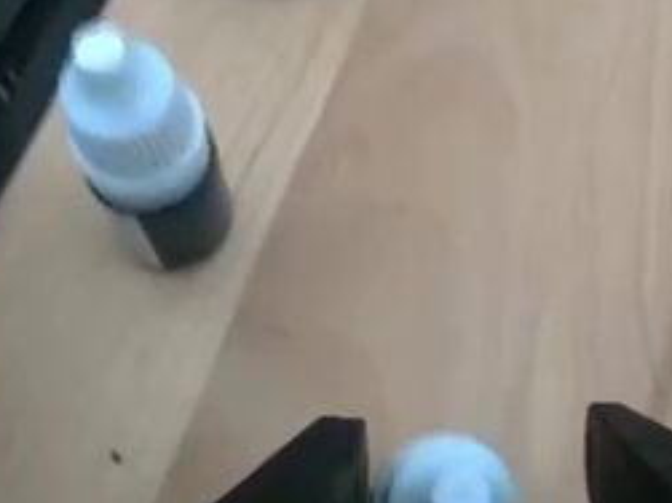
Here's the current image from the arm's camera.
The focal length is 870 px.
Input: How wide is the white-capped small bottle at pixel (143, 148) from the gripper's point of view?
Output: roughly 1.7 cm
